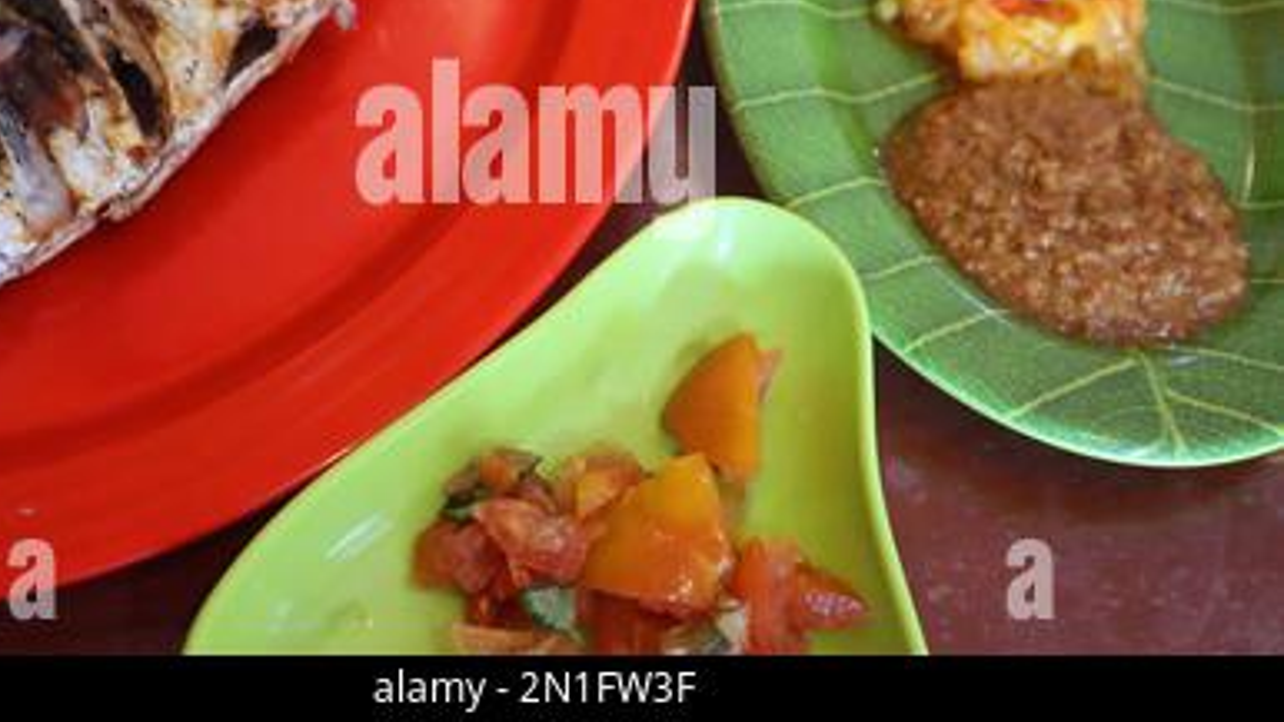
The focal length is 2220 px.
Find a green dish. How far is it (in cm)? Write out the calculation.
Pixel: (580, 407)
Edges: (187, 640), (866, 334)
Size in pixels = √((866 - 187)² + (640 - 334)²) = 745 px
Actual size ≈ 12.3 cm
Depth = focal length · actual size / size in pixels = 2220 · 12.3 / 745 = 36.7 cm
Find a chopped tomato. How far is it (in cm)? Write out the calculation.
Pixel: (663, 540)
Edges: (627, 597), (710, 467)
Size in pixels = √((710 - 627)² + (597 - 467)²) = 154 px
Actual size ≈ 2.4 cm
Depth = focal length · actual size / size in pixels = 2220 · 2.4 / 154 = 34.6 cm
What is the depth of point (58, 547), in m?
0.36
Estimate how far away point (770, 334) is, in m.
0.37
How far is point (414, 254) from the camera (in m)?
0.40
